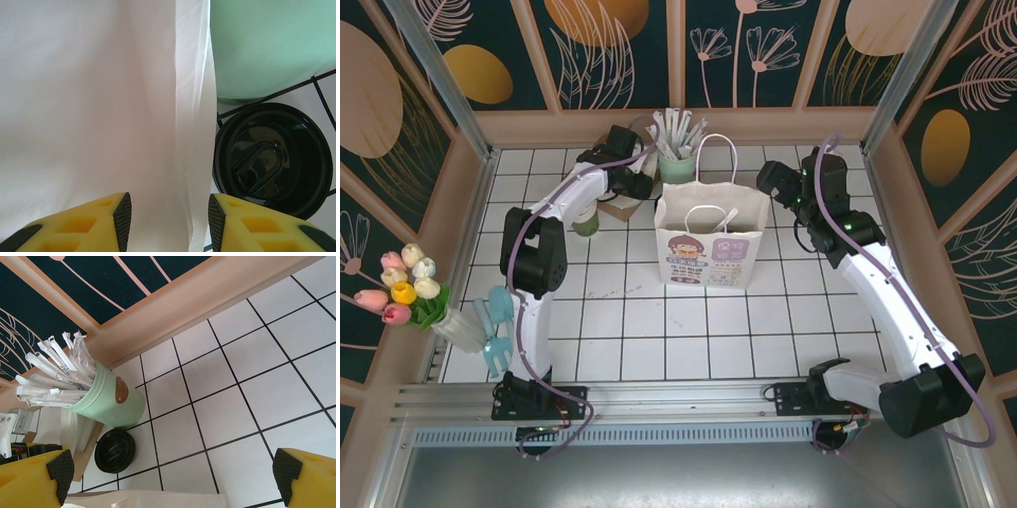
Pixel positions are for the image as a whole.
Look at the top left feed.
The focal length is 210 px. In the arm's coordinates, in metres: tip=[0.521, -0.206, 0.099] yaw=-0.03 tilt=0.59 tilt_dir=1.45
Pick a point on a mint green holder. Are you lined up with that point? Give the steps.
Mint green holder: pixel (265, 47)
Spot straight below the gripper: (166, 191)
Gap right in the picture ≈ 0.037 m
Gap up in the picture ≈ 0.065 m
Picture right, in the arm's axes = (cos(yaw), sin(yaw)) = (cos(-0.03), sin(-0.03)) = (1.000, -0.030)
Picture up, in the arm's axes = (-sin(yaw), cos(yaw)) = (0.030, 1.000)
Move = gap right × picture right + gap up × picture up = 0.037 × (1.000, -0.030) + 0.065 × (0.030, 1.000) = (0.039, 0.064) m
Target = tip + move = (0.521, -0.206) + (0.039, 0.064) = (0.560, -0.142) m
Length of the move = √(0.039² + 0.064²) = 0.075 m
Lined up (within 0.02 m)? 0.075 ≥ 0.02, so no
